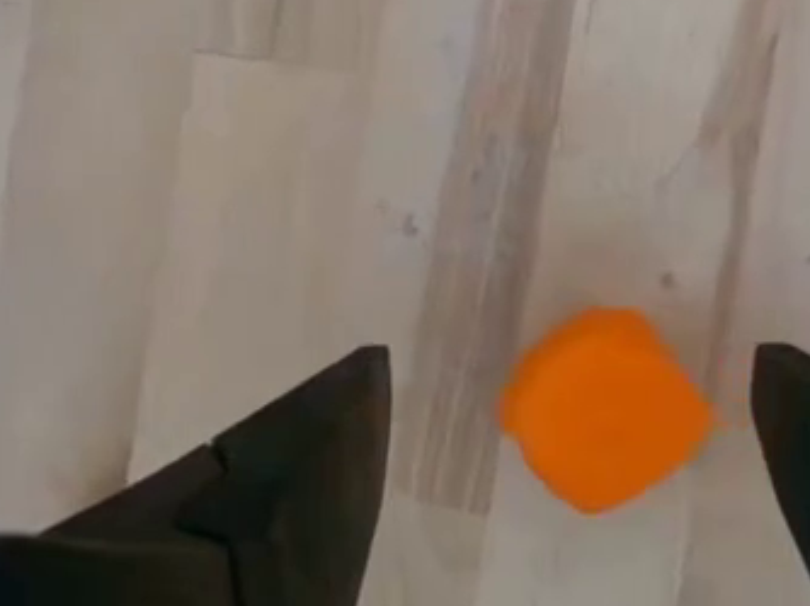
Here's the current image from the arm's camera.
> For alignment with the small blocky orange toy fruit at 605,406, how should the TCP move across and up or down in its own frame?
11 mm to the right and 29 mm down.
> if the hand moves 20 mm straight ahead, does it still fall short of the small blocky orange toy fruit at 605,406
Yes.
